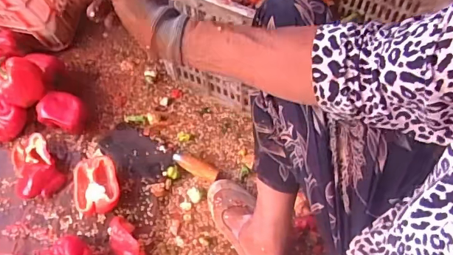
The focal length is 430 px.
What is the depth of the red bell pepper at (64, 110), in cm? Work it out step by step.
Opposite edges: (35, 112), (86, 112)
True span ≈ 10.6 cm
Span in pixels = 86 - 35 = 51 px
Distance = focal length × true span / span in pixels = 430 × 10.6 / 51 = 89.4 cm
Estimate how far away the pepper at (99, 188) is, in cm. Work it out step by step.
Opposite edges: (96, 153), (95, 214)
True span ≈ 11.9 cm
Span in pixels = √((96 - 95)² + (214 - 153)²) = 61 px
Distance = focal length × true span / span in pixels = 430 × 11.9 / 61 = 83.9 cm
